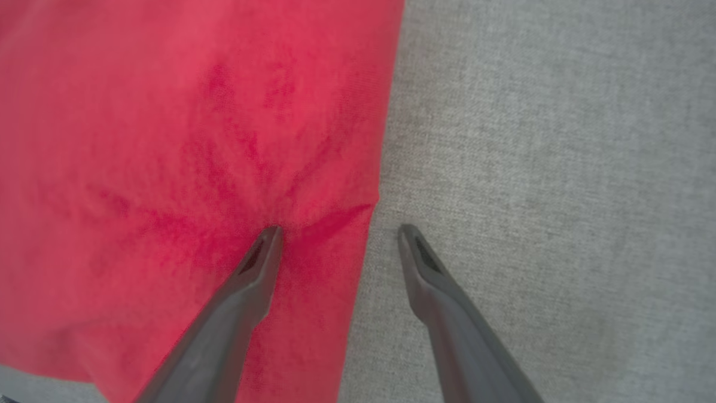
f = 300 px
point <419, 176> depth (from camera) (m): 0.106
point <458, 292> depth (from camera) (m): 0.077
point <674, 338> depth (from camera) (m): 0.098
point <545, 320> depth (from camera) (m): 0.101
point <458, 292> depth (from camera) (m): 0.078
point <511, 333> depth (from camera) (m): 0.102
